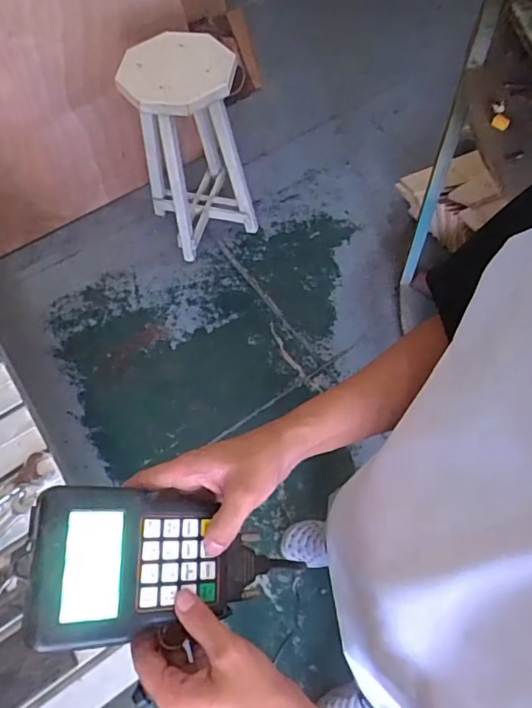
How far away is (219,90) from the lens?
4.717 feet

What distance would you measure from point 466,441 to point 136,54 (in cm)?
154.1

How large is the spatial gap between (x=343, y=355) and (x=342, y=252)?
42.7cm

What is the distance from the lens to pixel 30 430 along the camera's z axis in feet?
2.804

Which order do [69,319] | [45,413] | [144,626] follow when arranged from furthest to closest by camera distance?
[69,319] > [45,413] > [144,626]

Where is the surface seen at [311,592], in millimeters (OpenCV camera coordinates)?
(120, 632, 1409)

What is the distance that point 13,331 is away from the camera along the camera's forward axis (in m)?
1.745

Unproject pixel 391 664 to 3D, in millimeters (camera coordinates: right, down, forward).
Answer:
(101, 249, 427)

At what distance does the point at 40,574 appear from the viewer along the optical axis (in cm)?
36.1

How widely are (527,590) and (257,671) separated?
0.622 feet

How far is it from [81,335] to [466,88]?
4.368ft

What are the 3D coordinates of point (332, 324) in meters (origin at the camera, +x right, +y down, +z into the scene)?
(0.225, -0.098, 1.800)

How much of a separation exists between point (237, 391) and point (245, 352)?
0.145 m

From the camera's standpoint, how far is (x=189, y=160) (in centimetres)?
205.1

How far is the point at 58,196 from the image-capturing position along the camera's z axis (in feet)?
6.239

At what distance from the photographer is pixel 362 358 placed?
1741 mm

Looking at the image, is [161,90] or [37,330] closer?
[161,90]

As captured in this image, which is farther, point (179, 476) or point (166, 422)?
point (166, 422)

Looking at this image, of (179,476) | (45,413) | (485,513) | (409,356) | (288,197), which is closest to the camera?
(485,513)

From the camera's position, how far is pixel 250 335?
5.864ft

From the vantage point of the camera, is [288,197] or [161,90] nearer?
[161,90]

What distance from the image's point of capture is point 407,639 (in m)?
0.396

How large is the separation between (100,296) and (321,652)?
130.3 cm
